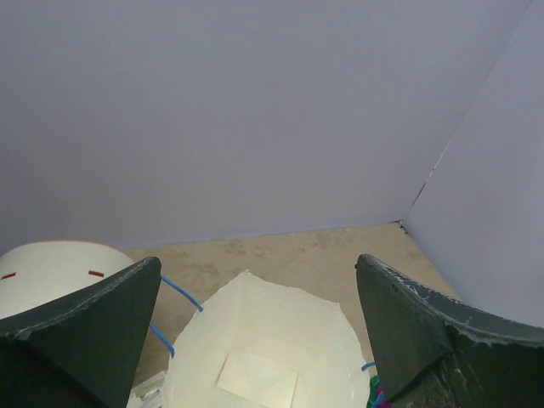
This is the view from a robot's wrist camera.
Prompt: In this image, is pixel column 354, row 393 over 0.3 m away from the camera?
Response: Yes.

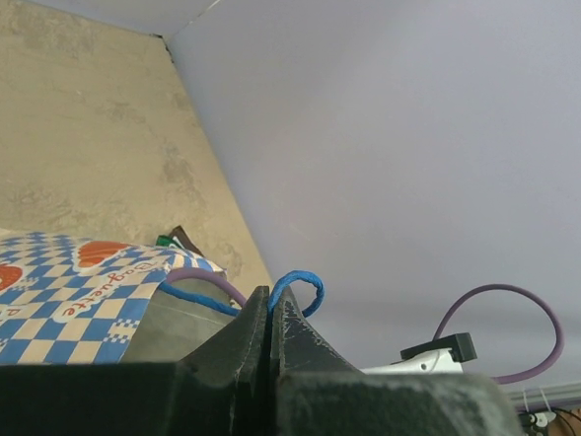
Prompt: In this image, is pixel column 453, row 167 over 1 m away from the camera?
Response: No.

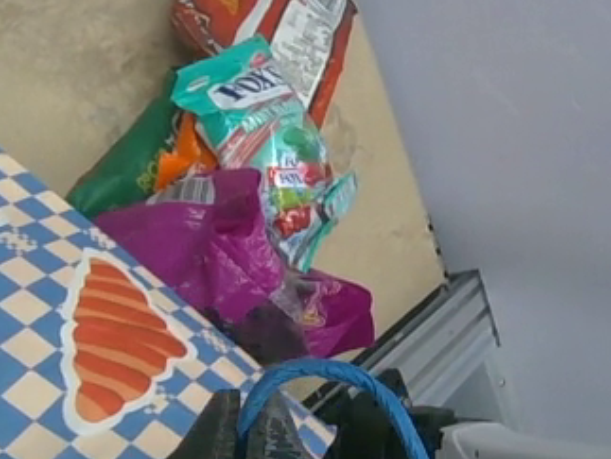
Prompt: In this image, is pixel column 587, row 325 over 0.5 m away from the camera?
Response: Yes.

